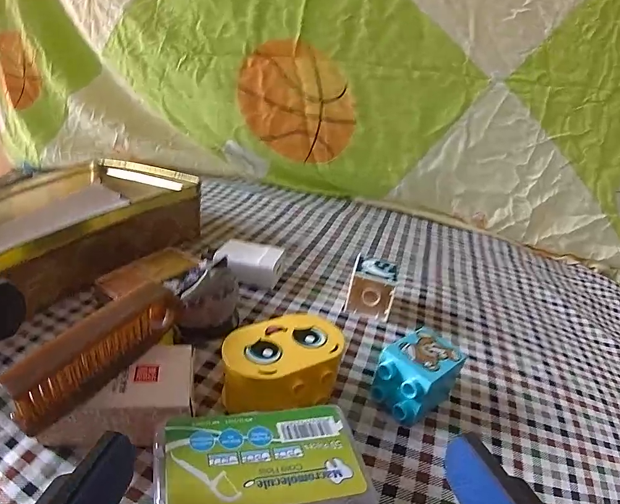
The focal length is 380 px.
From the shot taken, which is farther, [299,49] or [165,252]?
[299,49]

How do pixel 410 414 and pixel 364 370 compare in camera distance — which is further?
pixel 364 370

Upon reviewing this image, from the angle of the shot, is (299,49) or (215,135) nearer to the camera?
(299,49)

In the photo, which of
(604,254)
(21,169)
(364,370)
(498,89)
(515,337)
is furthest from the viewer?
(21,169)

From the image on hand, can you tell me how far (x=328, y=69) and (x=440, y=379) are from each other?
1.276 feet

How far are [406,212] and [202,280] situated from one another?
354 mm

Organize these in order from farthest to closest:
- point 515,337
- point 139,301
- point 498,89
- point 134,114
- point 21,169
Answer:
point 21,169 → point 134,114 → point 498,89 → point 515,337 → point 139,301

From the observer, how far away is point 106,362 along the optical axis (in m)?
0.133

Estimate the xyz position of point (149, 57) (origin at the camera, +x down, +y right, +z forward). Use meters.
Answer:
(-0.287, -0.216, 0.453)

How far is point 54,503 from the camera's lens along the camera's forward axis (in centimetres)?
5.5

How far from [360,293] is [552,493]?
177 millimetres

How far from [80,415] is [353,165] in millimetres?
418

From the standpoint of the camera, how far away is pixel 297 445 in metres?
0.125

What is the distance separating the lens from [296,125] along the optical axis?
18.21 inches

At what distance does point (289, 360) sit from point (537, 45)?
0.481m

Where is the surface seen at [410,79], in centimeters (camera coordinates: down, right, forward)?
(-21.3, 12.1, 41.8)

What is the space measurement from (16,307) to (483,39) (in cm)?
50.4

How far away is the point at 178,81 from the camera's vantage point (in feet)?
1.525

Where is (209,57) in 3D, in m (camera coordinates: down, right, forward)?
(-0.262, -0.125, 0.443)

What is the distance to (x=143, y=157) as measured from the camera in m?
0.543

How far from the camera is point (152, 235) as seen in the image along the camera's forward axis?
0.293 metres

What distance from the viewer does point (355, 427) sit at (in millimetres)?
168

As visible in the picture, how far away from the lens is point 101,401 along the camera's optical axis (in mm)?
128
